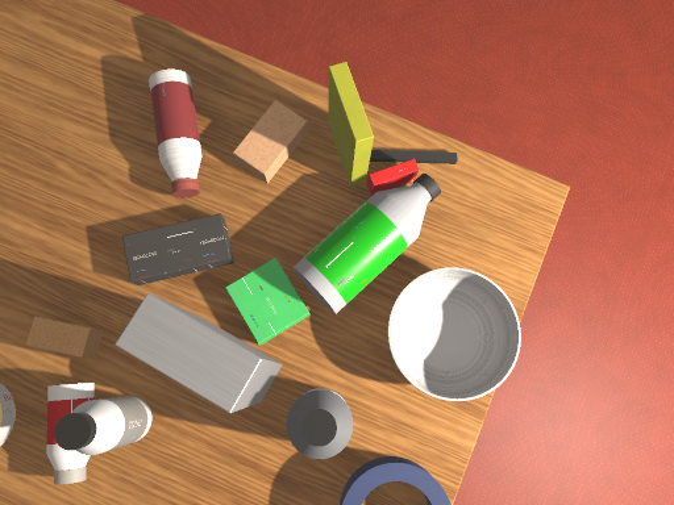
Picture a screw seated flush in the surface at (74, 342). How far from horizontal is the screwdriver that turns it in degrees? ~90°
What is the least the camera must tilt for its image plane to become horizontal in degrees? ~12°
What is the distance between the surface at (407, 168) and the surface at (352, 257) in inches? ~5 inches
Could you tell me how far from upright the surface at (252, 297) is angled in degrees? ~90°
